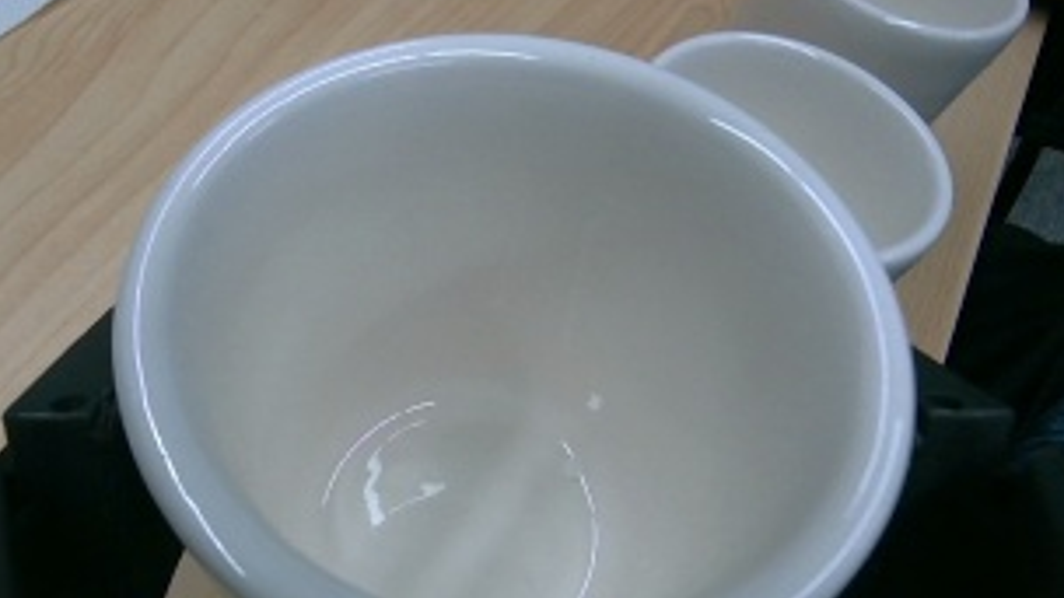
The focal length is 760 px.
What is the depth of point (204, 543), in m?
0.063
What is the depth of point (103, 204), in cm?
20.4
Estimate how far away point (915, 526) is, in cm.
7.9
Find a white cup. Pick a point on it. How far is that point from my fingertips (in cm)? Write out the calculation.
Where the fingertips would meet: pixel (460, 317), depth ~ 10.8 cm
White cup: pixel (512, 354), depth ~ 12.2 cm
Forward = object depth - fingertip depth = 12.2 - 10.8 = 1.4 cm
Right of the fingertips ~ 0.9 cm
Down from the fingertips ~ 0.5 cm
Straight-line distance = sqrt(forward**2 + right**2 + down**2) = sqrt(1.4**2 + 0.9**2 + 0.5**2) = 1.7 cm
